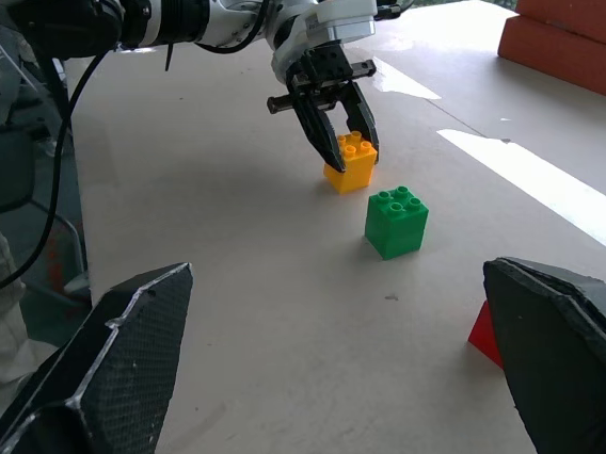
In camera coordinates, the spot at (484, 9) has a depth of 77 centimeters.
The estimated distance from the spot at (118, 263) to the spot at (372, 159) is 21 centimeters.
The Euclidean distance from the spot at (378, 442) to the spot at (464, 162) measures 27 centimeters.
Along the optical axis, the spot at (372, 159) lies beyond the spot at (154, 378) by 27 centimeters.
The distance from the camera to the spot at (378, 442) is 20 centimeters.
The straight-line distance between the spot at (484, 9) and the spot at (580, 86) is 35 centimeters.
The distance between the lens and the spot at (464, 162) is 39 centimeters.
